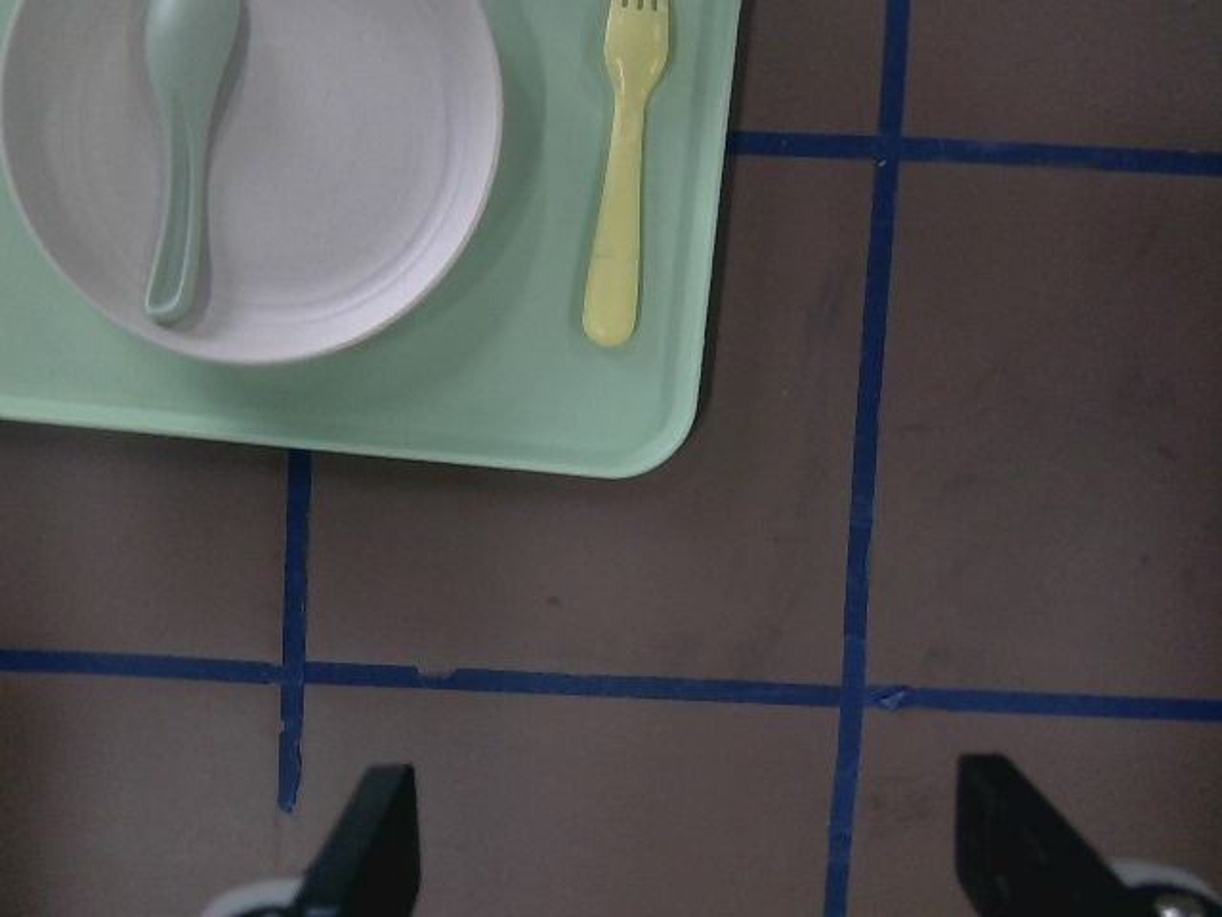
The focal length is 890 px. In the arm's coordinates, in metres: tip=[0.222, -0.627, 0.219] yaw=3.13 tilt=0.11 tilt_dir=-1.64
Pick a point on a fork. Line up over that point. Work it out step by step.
Fork: pixel (646, 52)
Spot straight below the gripper: (645, 599)
Offset right in the image ≈ 0.004 m
Offset up in the image ≈ 0.227 m
Image right, in the arm's axes = (cos(yaw), sin(yaw)) = (cos(3.13), sin(3.13)) = (-1.000, 0.012)
Image up, in the arm's axes = (-sin(yaw), cos(yaw)) = (-0.012, -1.000)
Move = offset right × image right + offset up × image up = 0.004 × (-1.000, 0.012) + 0.227 × (-0.012, -1.000) = (-0.007, -0.227) m
Goal = tip + move = (0.222, -0.627) + (-0.007, -0.227) = (0.215, -0.854) m
Length of the move = √((-0.007)² + (-0.227)²) = 0.227 m
Lined up before the move (within 0.02 m)? 0.227 ≥ 0.02, so no
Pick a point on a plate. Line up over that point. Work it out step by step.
Plate: pixel (358, 113)
Spot straight below the gripper: (645, 599)
Offset right in the image ≈ -0.116 m
Offset up in the image ≈ 0.207 m
Image right, in the arm's axes = (cos(yaw), sin(yaw)) = (cos(3.13), sin(3.13)) = (-1.000, 0.012)
Image up, in the arm's axes = (-sin(yaw), cos(yaw)) = (-0.012, -1.000)
Move = offset right × image right + offset up × image up = -0.116 × (-1.000, 0.012) + 0.207 × (-0.012, -1.000) = (0.114, -0.208) m
Goal = tip + move = (0.222, -0.627) + (0.114, -0.208) = (0.336, -0.835) m
Length of the move = √(0.114² + (-0.208)²) = 0.237 m
Lined up before the move (within 0.02 m)? 0.237 ≥ 0.02, so no
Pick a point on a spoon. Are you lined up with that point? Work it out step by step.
Spoon: pixel (188, 33)
Spot straight below the gripper: (645, 599)
Offset right in the image ≈ -0.184 m
Offset up in the image ≈ 0.238 m
Image right, in the arm's axes = (cos(yaw), sin(yaw)) = (cos(3.13), sin(3.13)) = (-1.000, 0.012)
Image up, in the arm's axes = (-sin(yaw), cos(yaw)) = (-0.012, -1.000)
Move = offset right × image right + offset up × image up = -0.184 × (-1.000, 0.012) + 0.238 × (-0.012, -1.000) = (0.181, -0.240) m
Goal = tip + move = (0.222, -0.627) + (0.181, -0.240) = (0.403, -0.867) m
Length of the move = √(0.181² + (-0.240)²) = 0.301 m
Lined up (within 0.02 m)? 0.301 ≥ 0.02, so no
